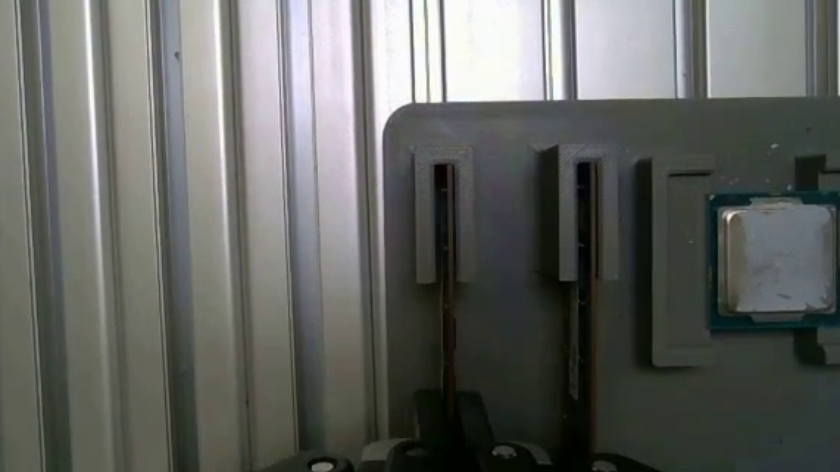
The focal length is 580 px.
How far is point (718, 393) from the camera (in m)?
0.168
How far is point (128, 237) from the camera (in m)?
0.176
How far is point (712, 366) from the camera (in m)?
0.168
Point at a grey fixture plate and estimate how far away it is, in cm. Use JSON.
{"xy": [756, 415], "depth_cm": 16.9}
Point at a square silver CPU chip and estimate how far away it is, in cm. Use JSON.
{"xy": [777, 246], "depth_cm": 15.4}
